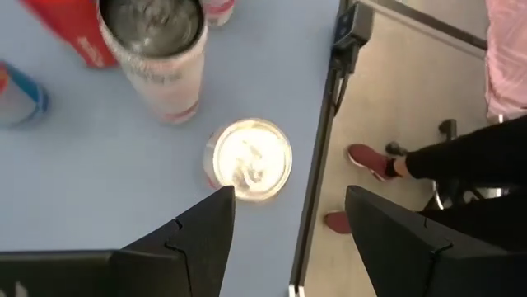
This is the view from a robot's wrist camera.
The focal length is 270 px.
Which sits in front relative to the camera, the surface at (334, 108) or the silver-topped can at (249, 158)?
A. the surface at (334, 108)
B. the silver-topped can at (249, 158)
B.
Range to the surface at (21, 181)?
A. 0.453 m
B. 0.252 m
B.
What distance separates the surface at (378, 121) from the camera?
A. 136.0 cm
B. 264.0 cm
A.
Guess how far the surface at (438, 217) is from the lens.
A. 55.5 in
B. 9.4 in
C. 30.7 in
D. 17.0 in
C.
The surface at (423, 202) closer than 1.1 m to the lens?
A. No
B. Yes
A.
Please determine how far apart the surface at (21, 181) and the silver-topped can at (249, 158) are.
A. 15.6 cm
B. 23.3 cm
B.
